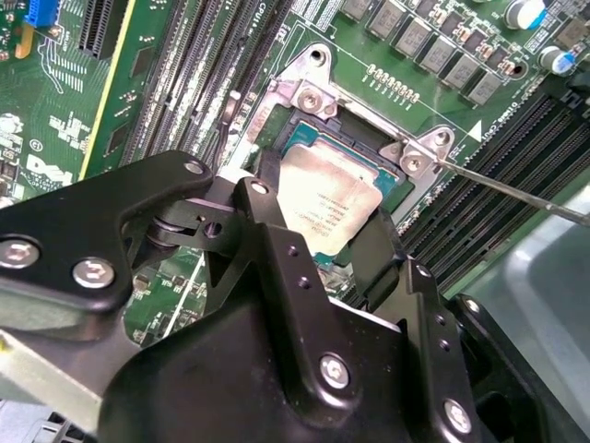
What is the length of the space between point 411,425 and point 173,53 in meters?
0.130

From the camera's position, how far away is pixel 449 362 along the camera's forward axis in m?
0.082

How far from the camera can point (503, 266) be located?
0.167m

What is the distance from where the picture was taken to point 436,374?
0.076 meters

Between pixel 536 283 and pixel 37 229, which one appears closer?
pixel 37 229

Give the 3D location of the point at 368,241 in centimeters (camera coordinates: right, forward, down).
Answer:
(3.0, 14.7, 0.9)

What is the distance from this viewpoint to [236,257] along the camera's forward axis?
4.00 inches

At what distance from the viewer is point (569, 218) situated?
0.090 m

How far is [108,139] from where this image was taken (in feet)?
0.402

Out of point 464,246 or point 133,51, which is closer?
point 133,51

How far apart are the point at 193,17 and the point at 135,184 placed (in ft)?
0.217

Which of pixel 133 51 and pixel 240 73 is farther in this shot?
pixel 240 73

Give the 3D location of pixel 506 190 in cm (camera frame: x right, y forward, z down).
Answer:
(6.4, 10.9, -0.8)

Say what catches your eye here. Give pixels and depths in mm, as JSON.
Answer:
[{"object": "socket", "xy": [364, 138], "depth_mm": 142}]

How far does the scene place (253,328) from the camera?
0.073 meters

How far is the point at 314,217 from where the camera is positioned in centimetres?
15.1

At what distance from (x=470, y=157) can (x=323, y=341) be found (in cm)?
11.1

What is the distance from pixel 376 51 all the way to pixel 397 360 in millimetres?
99
